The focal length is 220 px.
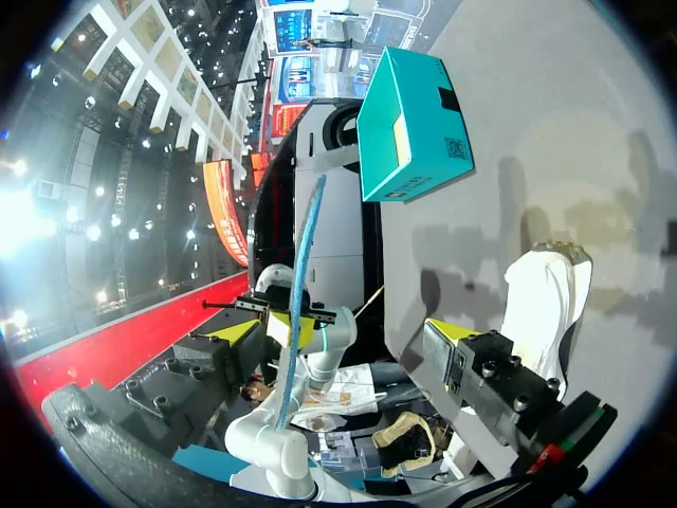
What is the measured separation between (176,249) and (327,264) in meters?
5.15

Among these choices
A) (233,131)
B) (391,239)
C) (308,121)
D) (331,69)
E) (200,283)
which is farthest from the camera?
(233,131)

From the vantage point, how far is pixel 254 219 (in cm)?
257.5

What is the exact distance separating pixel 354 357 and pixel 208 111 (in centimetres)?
830.0

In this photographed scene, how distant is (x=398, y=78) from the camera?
0.34 meters

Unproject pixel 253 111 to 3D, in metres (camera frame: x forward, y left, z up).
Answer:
(6.679, 3.181, 4.828)

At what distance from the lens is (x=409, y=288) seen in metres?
0.71

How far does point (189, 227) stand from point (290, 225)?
4937mm

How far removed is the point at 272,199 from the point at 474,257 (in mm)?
2548

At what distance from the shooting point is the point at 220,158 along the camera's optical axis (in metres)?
6.53

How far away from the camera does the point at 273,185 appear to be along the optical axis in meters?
2.59

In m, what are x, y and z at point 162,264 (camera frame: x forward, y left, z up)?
(4.562, 4.742, -0.516)

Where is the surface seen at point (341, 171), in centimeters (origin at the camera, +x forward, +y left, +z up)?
(265.6, -0.3, 89.1)

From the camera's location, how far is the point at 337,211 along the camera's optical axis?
2.65 meters

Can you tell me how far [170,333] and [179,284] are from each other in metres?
1.49

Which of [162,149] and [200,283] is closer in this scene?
[162,149]

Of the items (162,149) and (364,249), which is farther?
(162,149)

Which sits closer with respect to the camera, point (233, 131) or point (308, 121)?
point (308, 121)

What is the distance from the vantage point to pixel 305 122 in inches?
101.65

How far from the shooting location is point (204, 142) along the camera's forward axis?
5.90m

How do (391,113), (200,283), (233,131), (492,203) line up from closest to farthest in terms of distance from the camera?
(492,203) → (391,113) → (200,283) → (233,131)

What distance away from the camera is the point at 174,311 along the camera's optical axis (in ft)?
15.07

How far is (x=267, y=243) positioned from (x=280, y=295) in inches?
97.78
